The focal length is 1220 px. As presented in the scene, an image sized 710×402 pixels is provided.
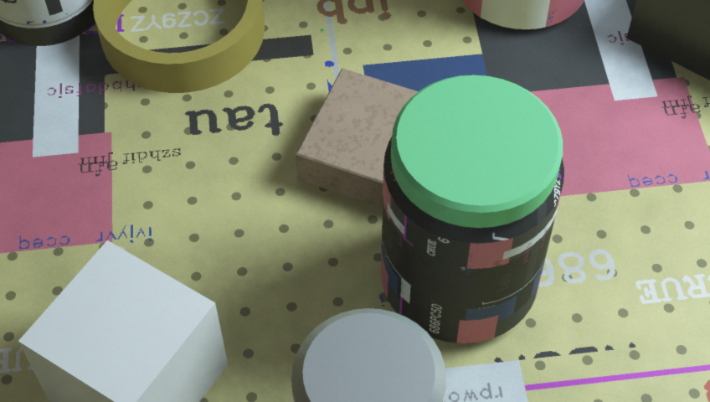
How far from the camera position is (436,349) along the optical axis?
0.42m

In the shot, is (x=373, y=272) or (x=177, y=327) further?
(x=373, y=272)

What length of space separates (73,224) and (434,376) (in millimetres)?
261

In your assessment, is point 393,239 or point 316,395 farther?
point 393,239

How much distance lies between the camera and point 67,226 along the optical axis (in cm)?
60.5

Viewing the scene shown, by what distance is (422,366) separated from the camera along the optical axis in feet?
1.36

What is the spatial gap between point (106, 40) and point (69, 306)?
183 millimetres

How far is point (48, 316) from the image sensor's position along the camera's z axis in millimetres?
511

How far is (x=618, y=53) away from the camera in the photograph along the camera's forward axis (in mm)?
666

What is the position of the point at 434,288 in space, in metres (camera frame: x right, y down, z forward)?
(0.034, 0.038, 0.526)

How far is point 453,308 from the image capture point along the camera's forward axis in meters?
0.54

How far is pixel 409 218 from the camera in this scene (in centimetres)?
49.6

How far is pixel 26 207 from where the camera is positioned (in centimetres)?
61.2

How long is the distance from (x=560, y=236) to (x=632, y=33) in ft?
0.45

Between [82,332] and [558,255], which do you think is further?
[558,255]

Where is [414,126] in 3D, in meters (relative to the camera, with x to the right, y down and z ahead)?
(0.024, -0.030, 0.497)

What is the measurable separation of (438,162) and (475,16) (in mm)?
217
